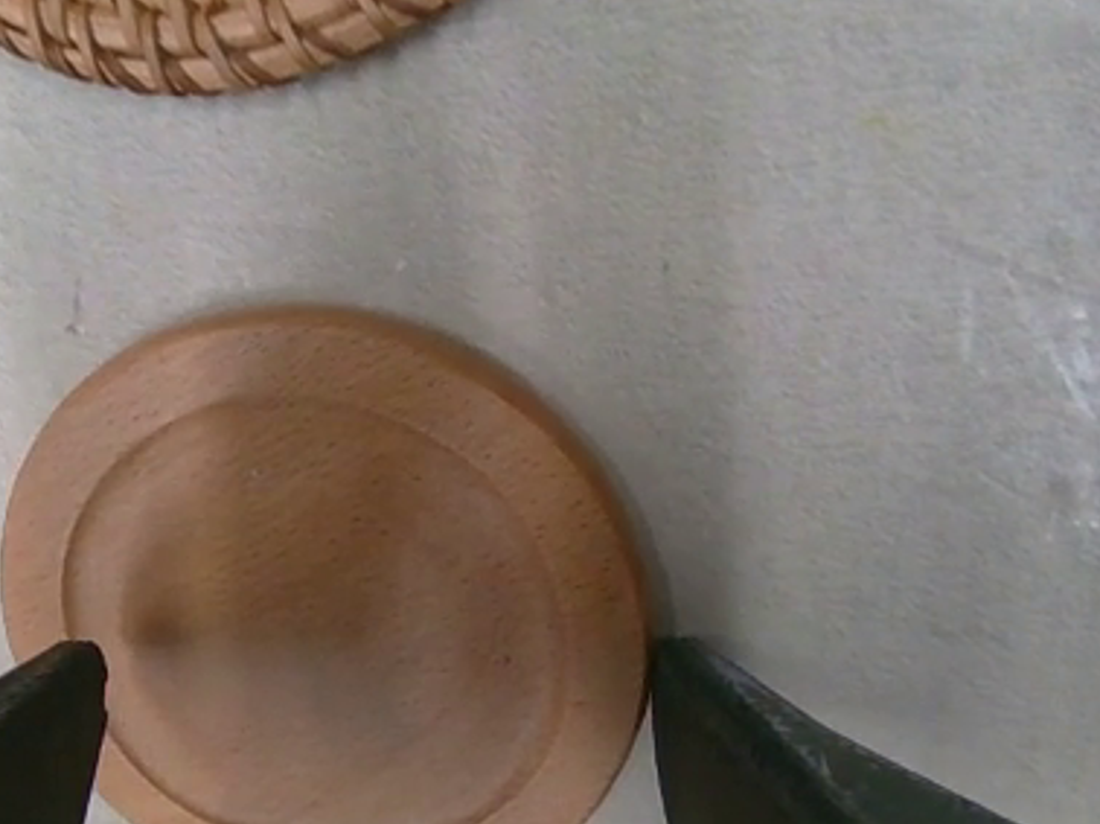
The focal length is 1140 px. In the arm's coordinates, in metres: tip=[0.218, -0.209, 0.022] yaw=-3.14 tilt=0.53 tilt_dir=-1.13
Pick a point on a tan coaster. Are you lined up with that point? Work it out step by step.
Tan coaster: at (344, 557)
Spot straight below the gripper: (381, 660)
Offset right in the picture ~ -0.005 m
Offset up in the picture ~ 0.014 m
Picture right, in the arm's axes = (cos(yaw), sin(yaw)) = (cos(-3.14), sin(-3.14)) = (-1.000, -0.002)
Picture up, in the arm's axes = (-sin(yaw), cos(yaw)) = (0.002, -1.000)
Move = offset right * picture right + offset up * picture up = -0.005 * (-1.000, -0.002) + 0.014 * (0.002, -1.000) = (0.005, -0.014) m
Target = tip + move = (0.218, -0.209) + (0.005, -0.014) = (0.223, -0.223) m
Distance to move = sqrt(0.005**2 + (-0.014)**2) = 0.015 m
Lined up (within 0.02 m)? 0.015 < 0.02, so yes
